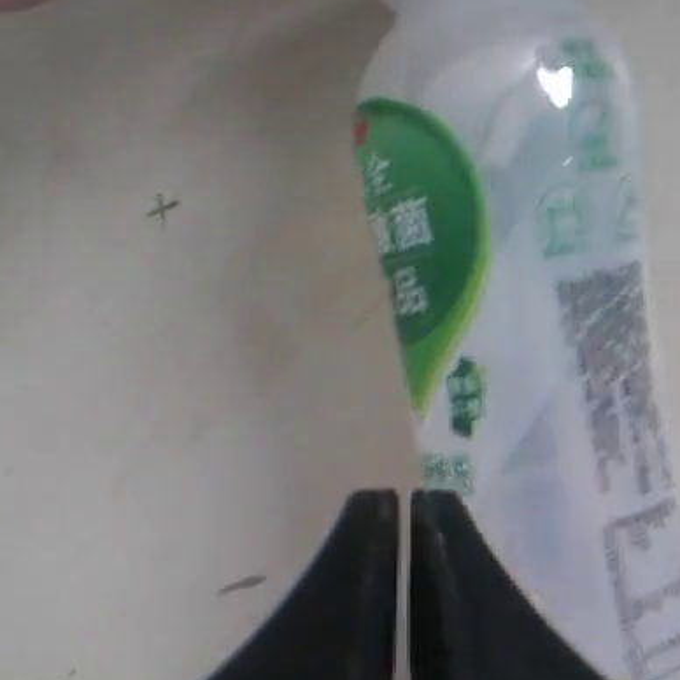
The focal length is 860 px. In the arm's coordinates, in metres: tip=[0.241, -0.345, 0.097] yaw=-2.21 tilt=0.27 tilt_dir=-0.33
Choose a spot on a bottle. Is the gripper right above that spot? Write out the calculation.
Bottle: at (498, 158)
Going straight down, the gripper lands at: (435, 449)
Offset right in the picture ≈ 0.012 m
Offset up in the picture ≈ 0.059 m
Picture right, in the arm's axes = (cos(yaw), sin(yaw)) = (cos(-2.21), sin(-2.21)) = (-0.597, -0.803)
Picture up, in the arm's axes = (-sin(yaw), cos(yaw)) = (0.803, -0.597)
Move = offset right * picture right + offset up * picture up = 0.012 * (-0.597, -0.803) + 0.059 * (0.803, -0.597) = (0.040, -0.045) m
Goal = tip + move = (0.241, -0.345) + (0.040, -0.045) = (0.281, -0.390) m
Length of the move = sqrt(0.040^2 + (-0.045)^2) = 0.060 m
Lined up (within 0.02 m)? 0.060 >= 0.02, so no
